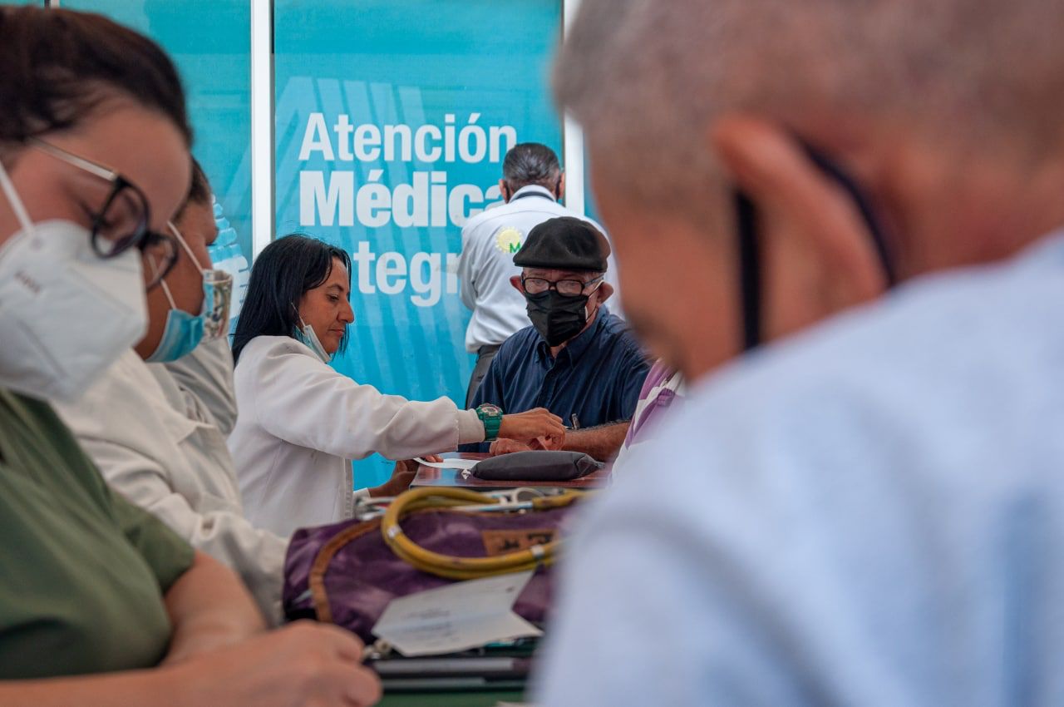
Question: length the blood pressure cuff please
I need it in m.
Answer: 0.20 metres

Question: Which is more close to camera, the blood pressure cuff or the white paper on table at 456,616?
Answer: the white paper on table

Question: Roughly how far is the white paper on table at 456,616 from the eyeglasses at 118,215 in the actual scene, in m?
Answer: 0.43 metres

